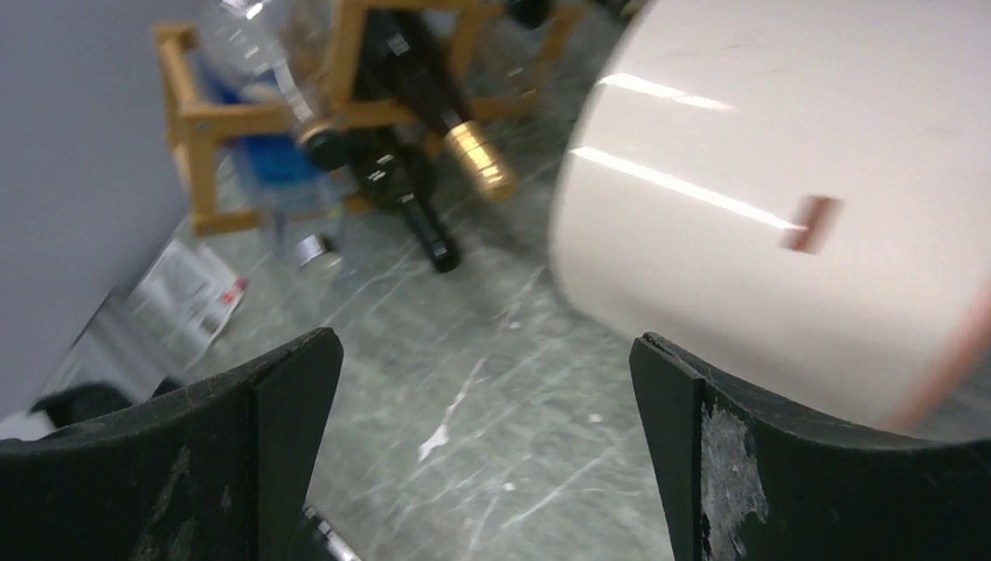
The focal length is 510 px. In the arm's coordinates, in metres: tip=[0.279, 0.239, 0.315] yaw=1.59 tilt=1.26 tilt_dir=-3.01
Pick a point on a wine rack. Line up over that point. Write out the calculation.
Wine rack: pixel (205, 123)
Going straight down, the gripper lands at: (623, 427)
Offset right in the picture ~ -0.252 m
Offset up in the picture ~ 0.203 m
Picture right, in the arm's axes = (cos(yaw), sin(yaw)) = (cos(1.59), sin(1.59)) = (-0.019, 1.000)
Picture up, in the arm's axes = (-sin(yaw), cos(yaw)) = (-1.000, -0.019)
Move = offset right * picture right + offset up * picture up = -0.252 * (-0.019, 1.000) + 0.203 * (-1.000, -0.019) = (-0.198, -0.256) m
New position = tip + move = (0.279, 0.239) + (-0.198, -0.256) = (0.081, -0.017) m
Distance to move = sqrt((-0.198)**2 + (-0.256)**2) = 0.324 m
Lined up to begin with (within 0.02 m)? 0.324 >= 0.02, so no
